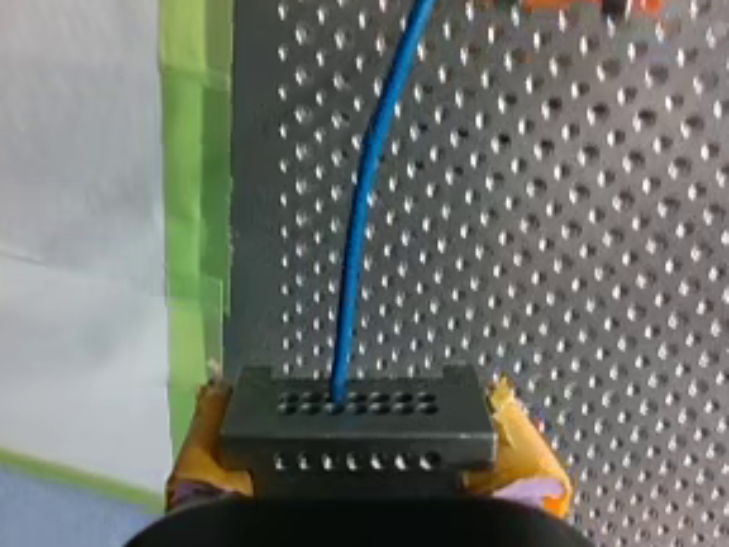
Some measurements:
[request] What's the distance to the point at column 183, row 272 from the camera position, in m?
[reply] 0.466 m.
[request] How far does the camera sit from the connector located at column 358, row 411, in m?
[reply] 0.120 m.
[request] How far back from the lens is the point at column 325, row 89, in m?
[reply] 0.381 m.
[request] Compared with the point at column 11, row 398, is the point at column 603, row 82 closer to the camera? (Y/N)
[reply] Y.
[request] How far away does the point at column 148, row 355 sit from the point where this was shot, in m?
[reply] 0.515 m.
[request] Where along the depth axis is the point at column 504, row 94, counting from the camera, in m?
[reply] 0.360 m.
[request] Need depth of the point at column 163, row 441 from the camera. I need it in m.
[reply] 0.558 m.
